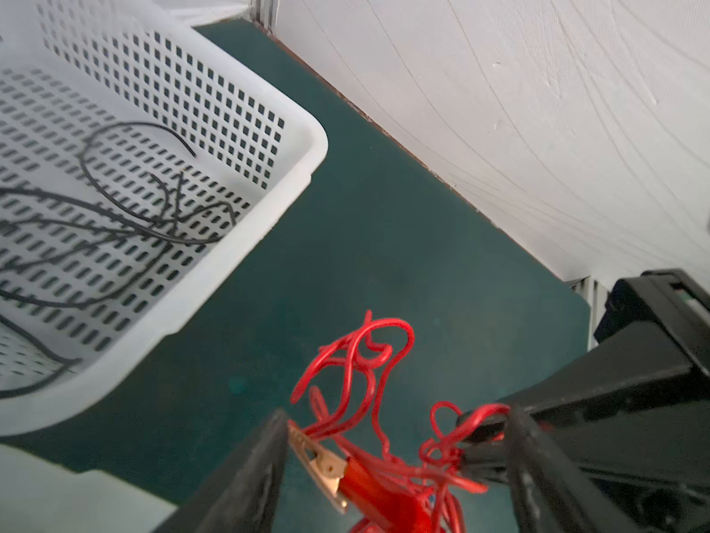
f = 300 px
1. Horizontal direction for moving the basket near <78, 65> to the small copper clip near <324, 465>? (left/right)
Return JSON.
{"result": "right"}
2. Which is true of the basket near <78, 65> compared with the small copper clip near <324, 465>: it is farther from the camera, or it is closer to the camera? Return JSON.
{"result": "farther"}
3. So the gripper's too close to the small copper clip near <324, 465> — which way should it move in the image, up or down? Return JSON.
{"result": "up"}
4. Which vertical direction in the frame gets the small copper clip near <324, 465> over to the basket near <78, 65>? Return JSON.
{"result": "up"}
